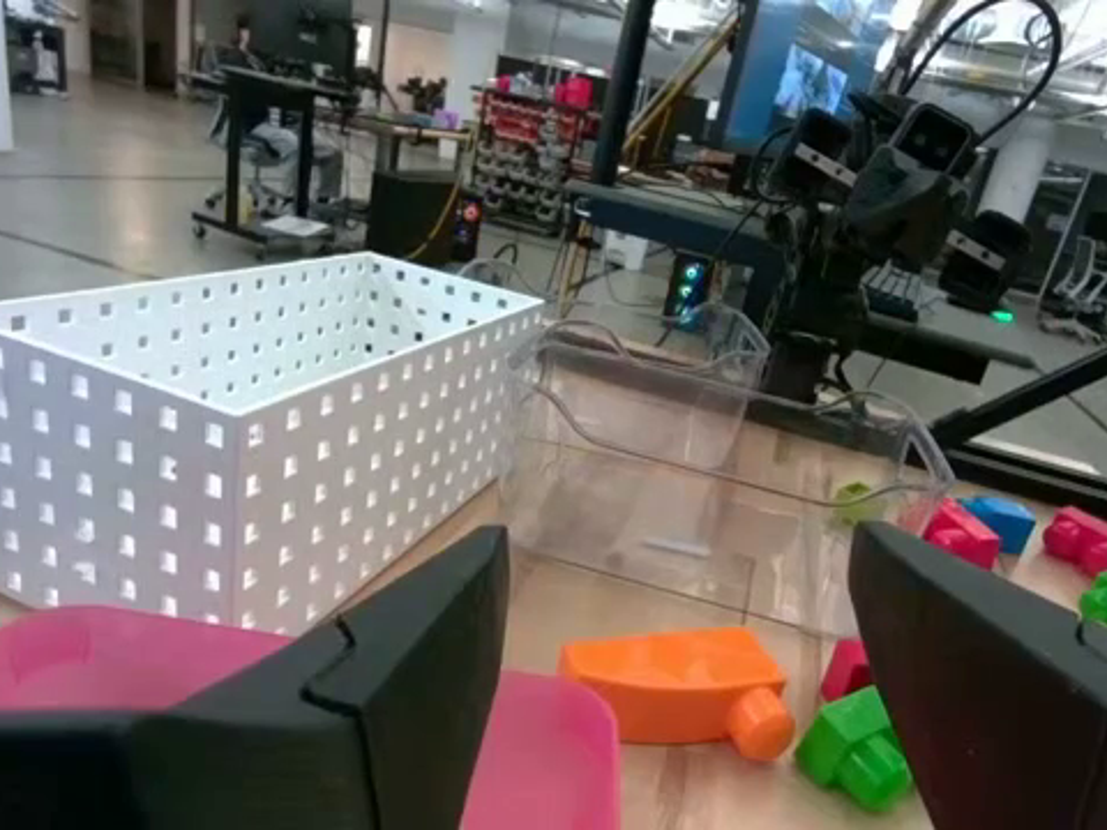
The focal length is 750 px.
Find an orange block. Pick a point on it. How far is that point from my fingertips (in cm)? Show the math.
Where the fingertips would meet: pixel (687, 553), depth: about 11.0 cm
Orange block: pixel (690, 683), depth: about 31.6 cm
Forward = object depth - fingertip depth = 31.6 - 11.0 = 20.6 cm
Right of the fingertips: about 2.1 cm
Down from the fingertips: about 9.2 cm
Distance = sqrt(forward^2 + right^2 + down^2) = sqrt(20.6^2 + 2.1^2 + 9.2^2) = 22.7 cm
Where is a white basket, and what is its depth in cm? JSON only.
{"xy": [224, 429], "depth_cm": 25.9}
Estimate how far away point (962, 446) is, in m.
0.751
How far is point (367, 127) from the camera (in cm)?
386.3
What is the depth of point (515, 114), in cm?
400.3
